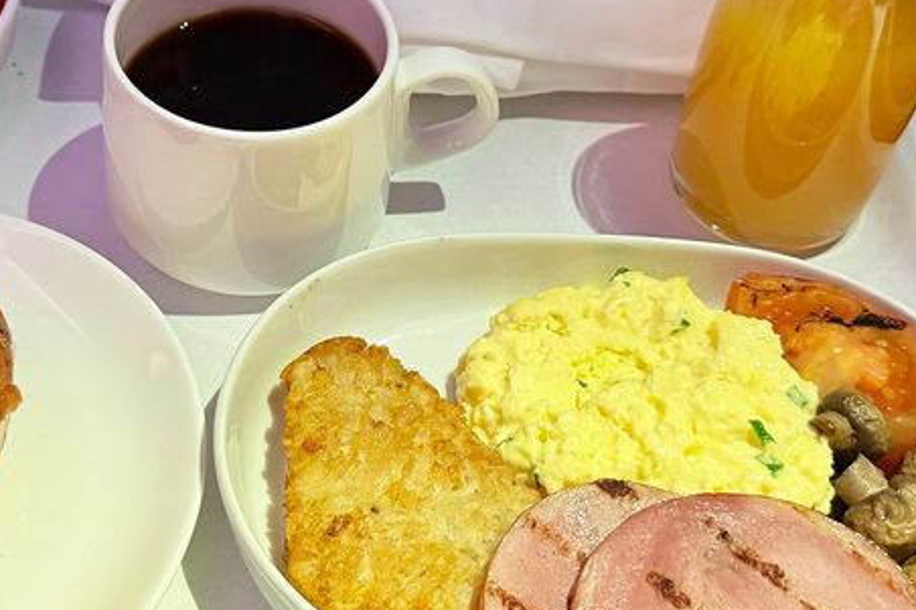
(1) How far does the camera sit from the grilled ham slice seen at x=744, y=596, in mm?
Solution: 413 mm
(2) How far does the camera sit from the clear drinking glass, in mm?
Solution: 486 mm
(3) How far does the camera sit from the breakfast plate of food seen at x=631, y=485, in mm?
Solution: 439 mm
